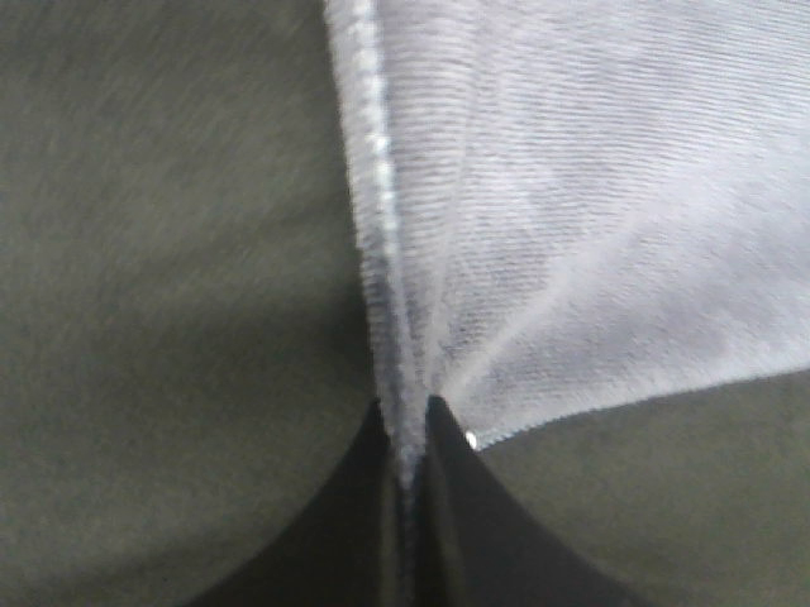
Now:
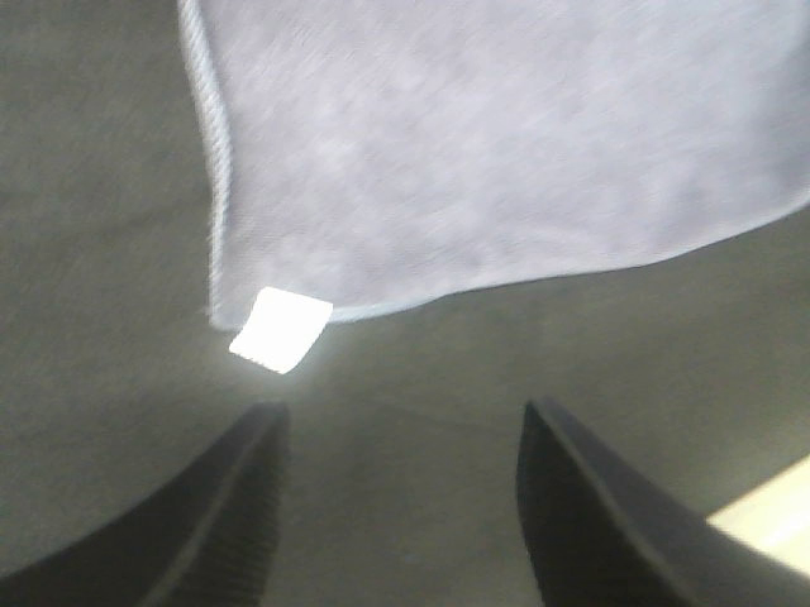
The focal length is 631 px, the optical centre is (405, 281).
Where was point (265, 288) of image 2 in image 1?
moved
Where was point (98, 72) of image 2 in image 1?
[101, 20]
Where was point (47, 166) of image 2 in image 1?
[12, 191]
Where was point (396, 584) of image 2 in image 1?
out of view
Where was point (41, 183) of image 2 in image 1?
[1, 222]
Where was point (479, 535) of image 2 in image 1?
out of view
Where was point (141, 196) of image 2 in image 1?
[175, 242]
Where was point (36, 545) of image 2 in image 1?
out of view
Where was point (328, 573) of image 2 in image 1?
out of view
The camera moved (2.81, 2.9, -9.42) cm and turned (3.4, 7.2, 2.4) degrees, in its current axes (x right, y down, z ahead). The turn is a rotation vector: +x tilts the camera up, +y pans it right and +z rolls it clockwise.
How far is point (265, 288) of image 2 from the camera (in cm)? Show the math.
In image 1: it moved, so can't triangulate
Estimated depth ≈ 22.3 cm
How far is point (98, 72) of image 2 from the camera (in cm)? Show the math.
In image 1: (101, 20)
Lens distortion: small
Without the rotation = (101, 20) rotated by (-3.4, -7.2, -2.4) degrees = (-6, 61)
Disparity in x = -6 - 98 = -104 px
Pixels from centre = -6 - 405 = -411 px
Depth = (focal length × move right - pixels from centre × move ahead) / disparity = (631 × 2.81 - (-411) × (-9.42)) / (-104) = (1773.11 - 3871.62) / (-104) = -2098.51 / (-104) = 20.2 cm
